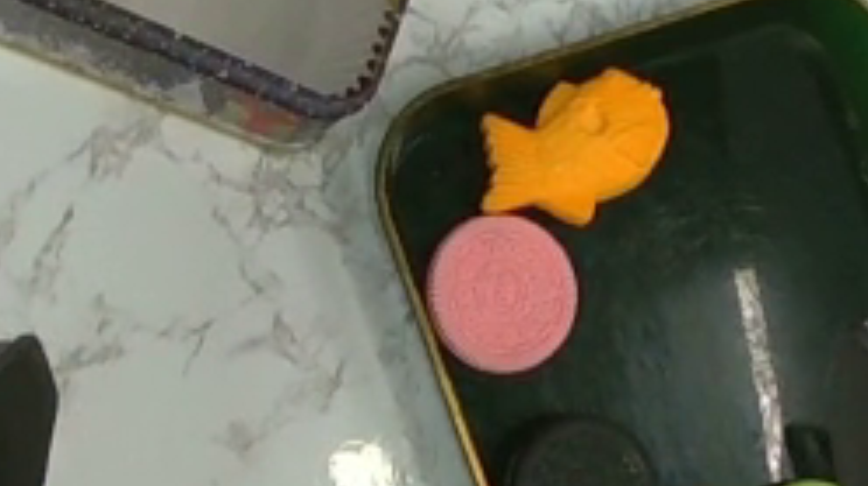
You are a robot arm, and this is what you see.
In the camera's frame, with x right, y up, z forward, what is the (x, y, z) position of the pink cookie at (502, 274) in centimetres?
[1.5, -2.3, 38.5]

